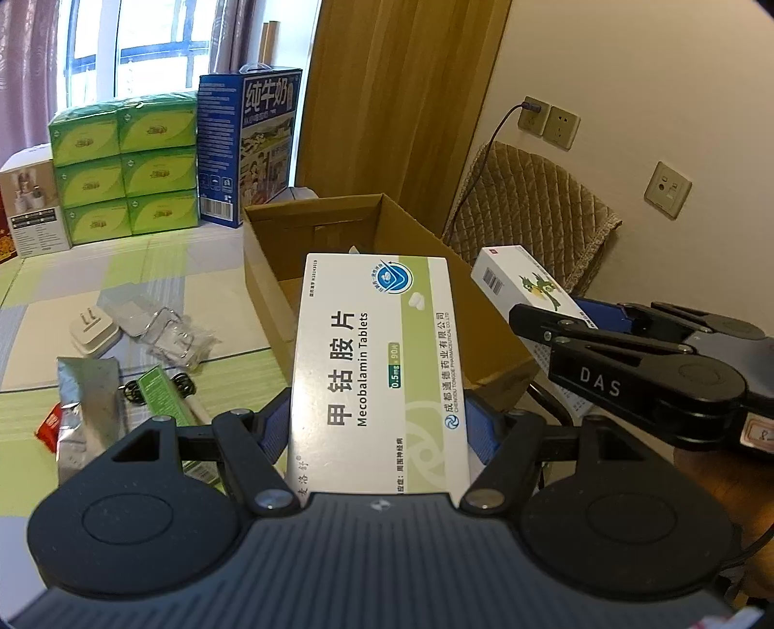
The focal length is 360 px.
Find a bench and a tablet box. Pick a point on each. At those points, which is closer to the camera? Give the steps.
Bench: at (207, 285), depth ≈ 49.2 cm
Tablet box: at (378, 372), depth ≈ 14.3 cm
Comparison: 14.3 < 49.2
Answer: tablet box
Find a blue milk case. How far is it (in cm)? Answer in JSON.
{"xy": [246, 146], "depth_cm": 54.3}
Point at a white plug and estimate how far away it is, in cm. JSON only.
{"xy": [93, 332], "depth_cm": 34.3}
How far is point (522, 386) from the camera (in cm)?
34.4
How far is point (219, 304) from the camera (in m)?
0.469
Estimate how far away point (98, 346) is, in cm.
34.6
